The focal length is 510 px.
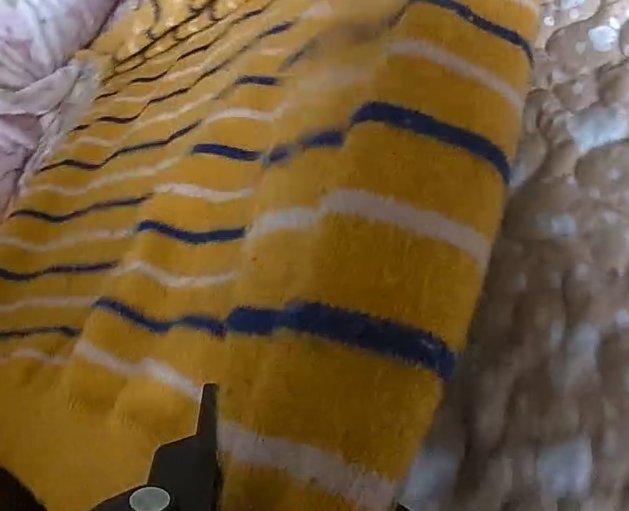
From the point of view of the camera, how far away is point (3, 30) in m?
0.608

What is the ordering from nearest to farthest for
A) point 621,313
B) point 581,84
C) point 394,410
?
point 394,410 < point 621,313 < point 581,84

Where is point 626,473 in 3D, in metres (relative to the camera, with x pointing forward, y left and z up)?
(0.086, -0.067, -0.044)

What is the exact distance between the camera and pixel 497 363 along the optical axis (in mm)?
119

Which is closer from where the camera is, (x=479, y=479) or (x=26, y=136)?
(x=479, y=479)

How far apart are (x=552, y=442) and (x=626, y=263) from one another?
4.4 cm

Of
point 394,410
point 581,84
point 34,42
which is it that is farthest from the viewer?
point 34,42

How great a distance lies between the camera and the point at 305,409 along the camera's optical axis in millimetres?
83

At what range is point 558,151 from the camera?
0.129 m

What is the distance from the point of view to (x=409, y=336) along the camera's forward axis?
0.289ft

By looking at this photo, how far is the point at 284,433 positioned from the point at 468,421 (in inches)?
2.22

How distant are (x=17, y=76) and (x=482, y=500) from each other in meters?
0.786

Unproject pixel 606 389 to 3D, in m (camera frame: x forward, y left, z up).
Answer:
(0.098, -0.066, -0.029)

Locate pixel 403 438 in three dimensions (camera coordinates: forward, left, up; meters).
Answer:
(0.081, -0.016, -0.030)

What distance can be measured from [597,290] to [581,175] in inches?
1.25

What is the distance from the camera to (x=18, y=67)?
25.13 inches

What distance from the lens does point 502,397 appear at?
0.375ft

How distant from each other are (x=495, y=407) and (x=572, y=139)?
0.243 feet

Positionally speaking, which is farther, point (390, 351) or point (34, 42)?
point (34, 42)

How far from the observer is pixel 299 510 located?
75 mm

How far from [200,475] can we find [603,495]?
84 millimetres

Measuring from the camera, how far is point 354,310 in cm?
9.2

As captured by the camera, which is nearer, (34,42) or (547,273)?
(547,273)
